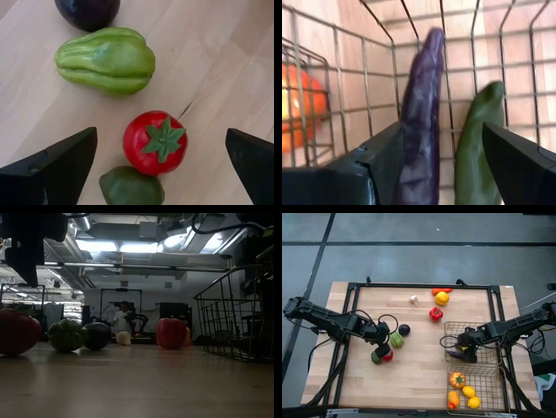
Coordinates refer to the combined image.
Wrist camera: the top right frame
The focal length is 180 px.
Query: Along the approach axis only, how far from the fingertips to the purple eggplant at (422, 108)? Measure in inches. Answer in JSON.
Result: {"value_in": 1.5}
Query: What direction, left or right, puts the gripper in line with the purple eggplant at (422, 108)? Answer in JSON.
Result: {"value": "left"}
